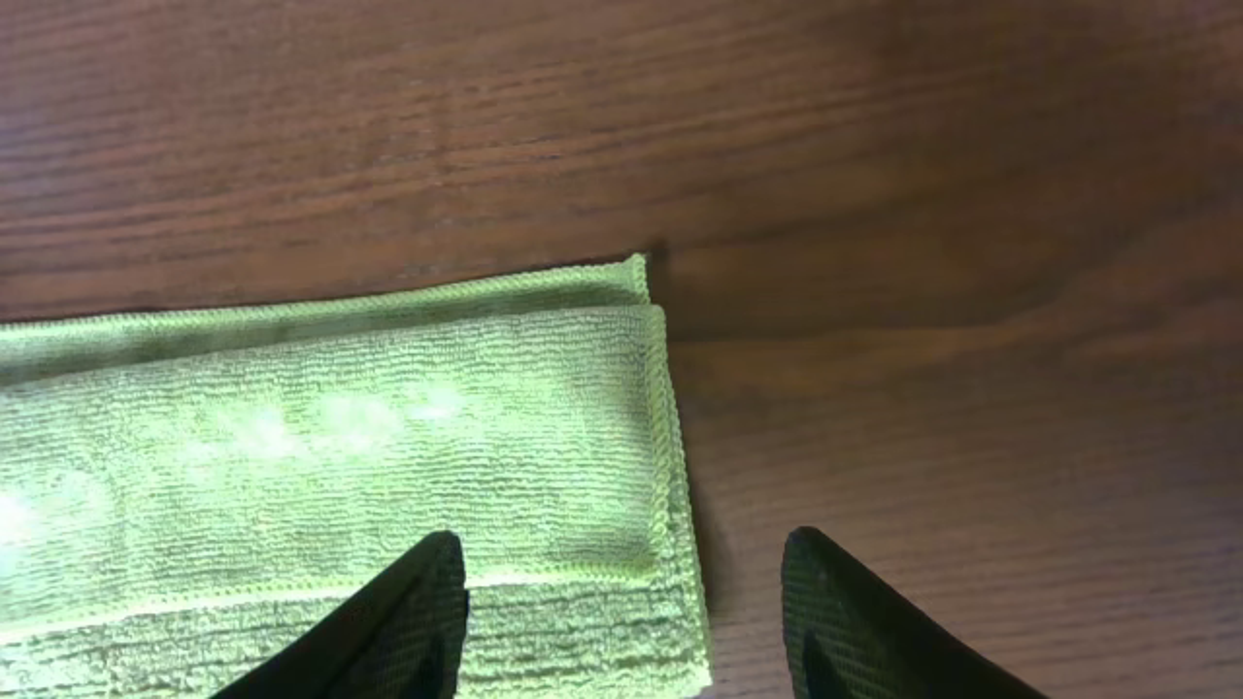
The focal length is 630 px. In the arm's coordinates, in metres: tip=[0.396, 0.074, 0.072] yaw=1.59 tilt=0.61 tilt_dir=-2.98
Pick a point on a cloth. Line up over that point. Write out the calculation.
Cloth: at (243, 445)
Going straight down, the gripper lands at: (639, 533)
Offset right in the image ≈ -0.104 m
Offset up in the image ≈ 0.020 m
Image right, in the arm's axes = (cos(yaw), sin(yaw)) = (cos(1.59), sin(1.59)) = (-0.019, 1.000)
Image up, in the arm's axes = (-sin(yaw), cos(yaw)) = (-1.000, -0.019)
Move = offset right * image right + offset up * image up = -0.104 * (-0.019, 1.000) + 0.020 * (-1.000, -0.019) = (-0.018, -0.104) m
New position = tip + move = (0.396, 0.074) + (-0.018, -0.104) = (0.378, -0.030) m
Distance to move = sqrt((-0.018)^2 + (-0.104)^2) = 0.106 m
Lined up already (within 0.02 m)? 0.106 >= 0.02, so no
